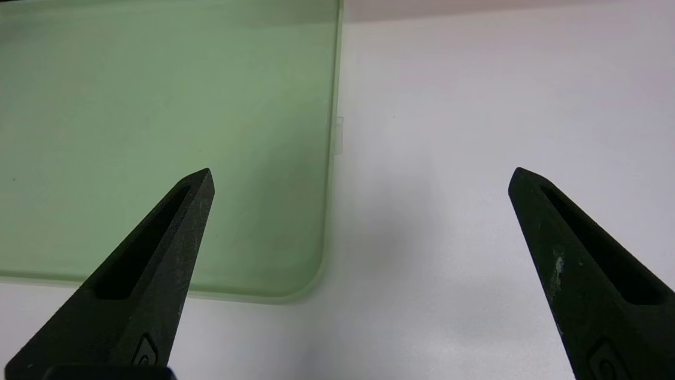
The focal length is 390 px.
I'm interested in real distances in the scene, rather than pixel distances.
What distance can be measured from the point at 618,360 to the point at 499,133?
23.0 cm

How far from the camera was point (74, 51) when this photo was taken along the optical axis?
36.7 cm

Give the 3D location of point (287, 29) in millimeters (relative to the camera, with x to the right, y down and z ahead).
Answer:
(-43, -136, 332)

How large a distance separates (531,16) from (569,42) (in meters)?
0.034

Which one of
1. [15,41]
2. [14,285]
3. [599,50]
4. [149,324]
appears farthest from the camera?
[15,41]

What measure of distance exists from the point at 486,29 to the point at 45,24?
418mm

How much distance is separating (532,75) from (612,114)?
5.8 centimetres

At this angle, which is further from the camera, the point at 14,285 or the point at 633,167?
the point at 14,285

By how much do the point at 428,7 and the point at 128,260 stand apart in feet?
1.015

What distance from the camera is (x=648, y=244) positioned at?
245 millimetres

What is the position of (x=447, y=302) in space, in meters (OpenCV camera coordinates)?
(0.072, 0.074, 0.254)

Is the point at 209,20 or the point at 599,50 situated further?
the point at 209,20

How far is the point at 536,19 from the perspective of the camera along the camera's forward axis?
0.299 m

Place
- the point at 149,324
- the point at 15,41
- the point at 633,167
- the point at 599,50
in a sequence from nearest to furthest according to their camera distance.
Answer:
the point at 149,324
the point at 633,167
the point at 599,50
the point at 15,41

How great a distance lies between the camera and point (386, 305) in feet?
0.853

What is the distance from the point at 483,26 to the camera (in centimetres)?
30.4

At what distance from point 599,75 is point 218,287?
31.2 cm

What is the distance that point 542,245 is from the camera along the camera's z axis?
0.098 metres

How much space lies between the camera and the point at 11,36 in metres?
0.387

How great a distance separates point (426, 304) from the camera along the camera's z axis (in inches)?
10.08

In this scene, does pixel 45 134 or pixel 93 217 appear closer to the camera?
pixel 93 217

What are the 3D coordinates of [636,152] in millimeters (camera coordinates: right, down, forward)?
(197, -24, 261)

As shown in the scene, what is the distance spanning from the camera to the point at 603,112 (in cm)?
27.1
